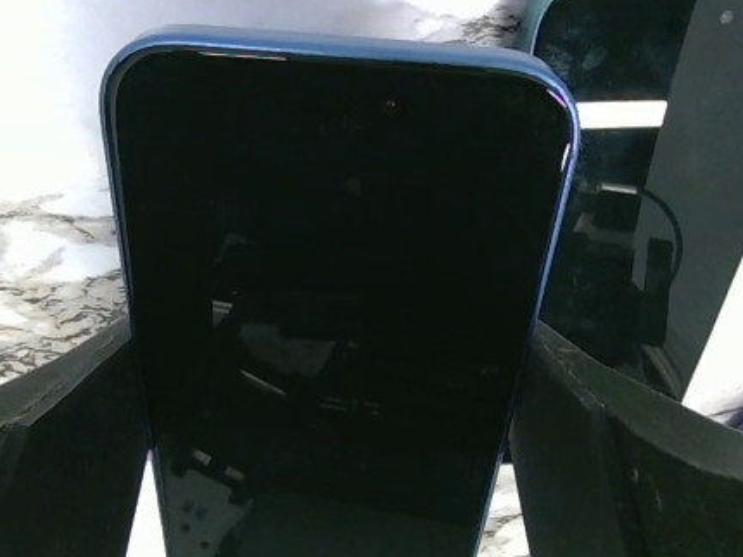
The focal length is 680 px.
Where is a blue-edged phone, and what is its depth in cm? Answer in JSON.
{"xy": [341, 332], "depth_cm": 12.4}
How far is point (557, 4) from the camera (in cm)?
13.6
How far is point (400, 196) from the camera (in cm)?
11.0
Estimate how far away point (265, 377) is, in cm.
12.9
